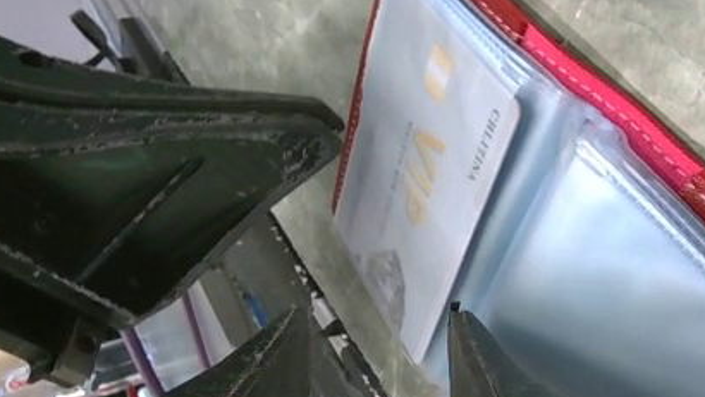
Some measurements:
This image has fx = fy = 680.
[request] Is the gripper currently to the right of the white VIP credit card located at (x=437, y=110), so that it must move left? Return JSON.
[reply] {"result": false}
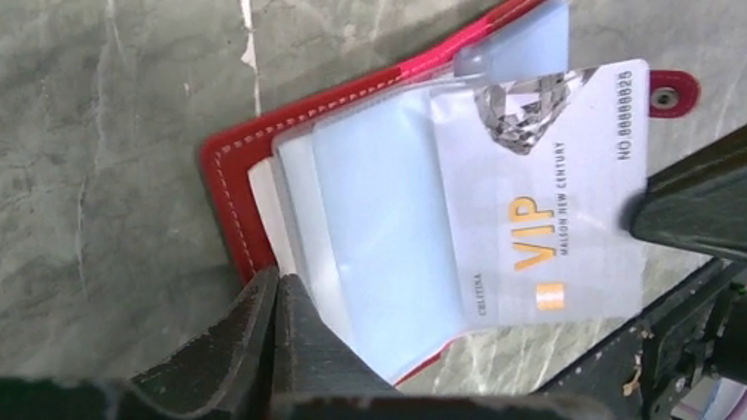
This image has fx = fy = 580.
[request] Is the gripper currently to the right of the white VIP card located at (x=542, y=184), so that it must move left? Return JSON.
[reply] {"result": false}
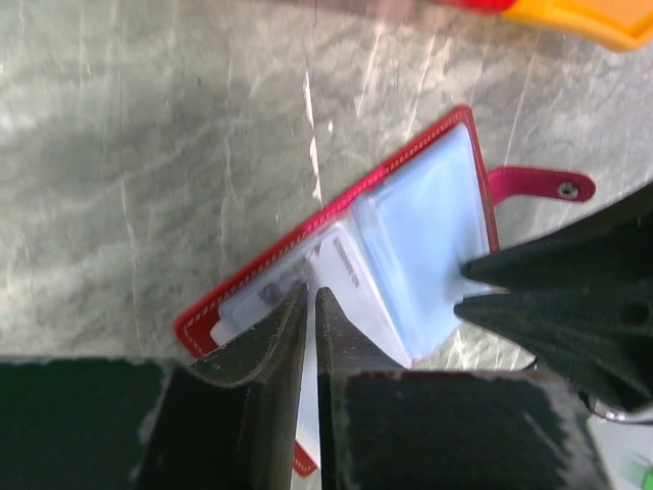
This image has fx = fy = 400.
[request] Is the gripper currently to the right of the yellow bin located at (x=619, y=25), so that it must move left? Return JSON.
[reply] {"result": false}
